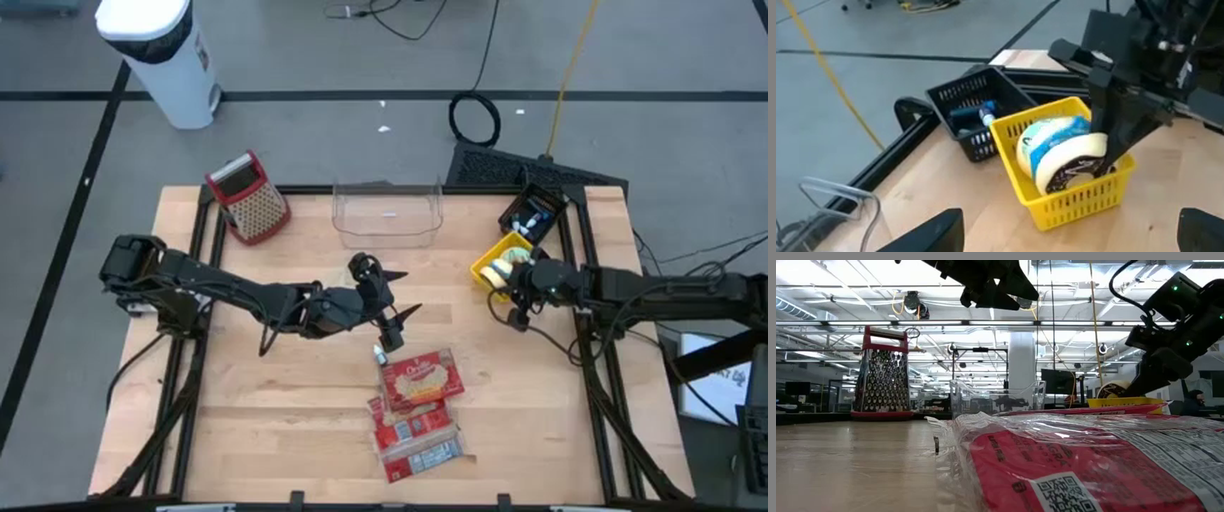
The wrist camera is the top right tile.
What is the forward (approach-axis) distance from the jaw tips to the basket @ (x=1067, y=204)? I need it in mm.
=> Roughly 232 mm.
